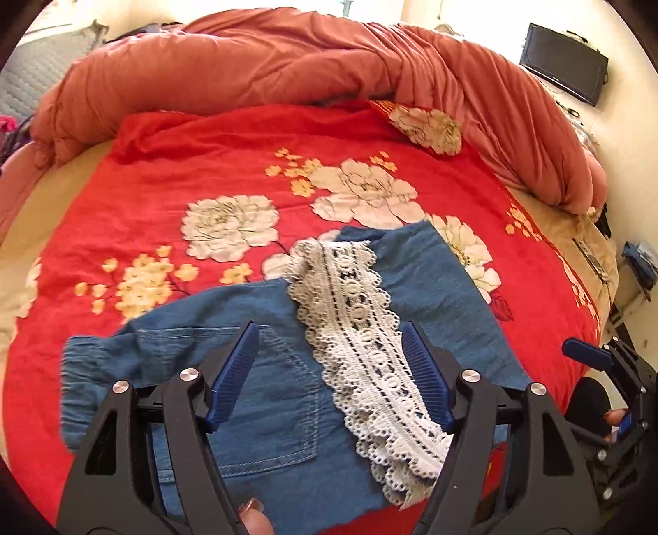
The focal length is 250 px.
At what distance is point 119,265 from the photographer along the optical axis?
196 mm

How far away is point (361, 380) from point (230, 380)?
0.097m

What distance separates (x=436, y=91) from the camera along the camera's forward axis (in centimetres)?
45.5

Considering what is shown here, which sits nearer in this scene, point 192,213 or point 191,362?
point 191,362

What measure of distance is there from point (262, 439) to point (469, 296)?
0.207 m

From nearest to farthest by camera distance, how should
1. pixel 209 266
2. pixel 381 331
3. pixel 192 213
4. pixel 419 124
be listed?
pixel 381 331, pixel 209 266, pixel 192 213, pixel 419 124

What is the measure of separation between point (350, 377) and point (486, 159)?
0.596m

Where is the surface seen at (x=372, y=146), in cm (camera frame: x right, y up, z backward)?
(8.2, 21.7, -43.5)

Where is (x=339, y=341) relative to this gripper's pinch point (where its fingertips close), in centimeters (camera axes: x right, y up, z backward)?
(0.8, -2.0, -4.1)

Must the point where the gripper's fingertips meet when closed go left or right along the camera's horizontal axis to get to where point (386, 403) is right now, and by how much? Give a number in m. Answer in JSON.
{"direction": "right", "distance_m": 0.036}

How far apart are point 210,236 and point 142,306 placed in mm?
103

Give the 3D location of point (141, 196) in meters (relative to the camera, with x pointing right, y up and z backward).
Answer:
(-0.250, 0.088, -0.263)

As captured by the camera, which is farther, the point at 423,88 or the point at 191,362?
the point at 423,88

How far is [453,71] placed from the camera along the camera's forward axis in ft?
1.460

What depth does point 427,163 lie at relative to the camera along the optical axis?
0.427 metres

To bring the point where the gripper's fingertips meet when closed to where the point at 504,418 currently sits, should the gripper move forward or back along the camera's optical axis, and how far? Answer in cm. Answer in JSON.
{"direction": "back", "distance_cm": 7.4}

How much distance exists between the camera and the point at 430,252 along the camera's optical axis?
23.7 centimetres

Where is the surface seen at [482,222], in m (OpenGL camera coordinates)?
(0.242, 0.063, -0.343)

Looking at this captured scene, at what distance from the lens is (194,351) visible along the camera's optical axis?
0.140 meters

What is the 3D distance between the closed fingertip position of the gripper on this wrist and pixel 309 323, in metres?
0.055

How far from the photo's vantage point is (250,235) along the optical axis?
25.2 centimetres

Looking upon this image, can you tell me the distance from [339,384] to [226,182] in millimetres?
283

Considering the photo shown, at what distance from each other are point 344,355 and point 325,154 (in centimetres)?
32.9

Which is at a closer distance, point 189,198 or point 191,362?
point 191,362

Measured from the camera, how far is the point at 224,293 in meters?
0.180

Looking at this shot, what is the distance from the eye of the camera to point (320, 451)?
0.121 m

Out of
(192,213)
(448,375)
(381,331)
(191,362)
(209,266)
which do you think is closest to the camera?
(448,375)
